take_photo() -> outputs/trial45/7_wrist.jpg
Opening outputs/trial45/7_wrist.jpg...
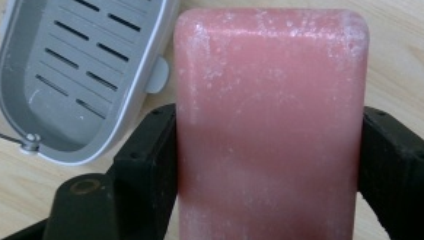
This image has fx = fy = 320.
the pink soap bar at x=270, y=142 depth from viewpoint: 8.1cm.
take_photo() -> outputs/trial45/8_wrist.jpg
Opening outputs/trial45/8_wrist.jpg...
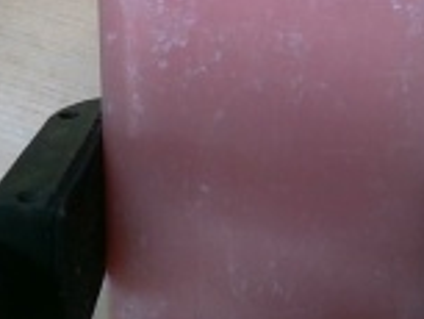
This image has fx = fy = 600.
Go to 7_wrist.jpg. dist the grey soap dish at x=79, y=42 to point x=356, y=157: 15.1cm.
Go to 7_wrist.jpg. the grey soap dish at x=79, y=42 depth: 17.3cm.
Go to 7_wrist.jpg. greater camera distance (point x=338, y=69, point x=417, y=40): Point x=417, y=40.
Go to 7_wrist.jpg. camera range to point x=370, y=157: 8.2cm.
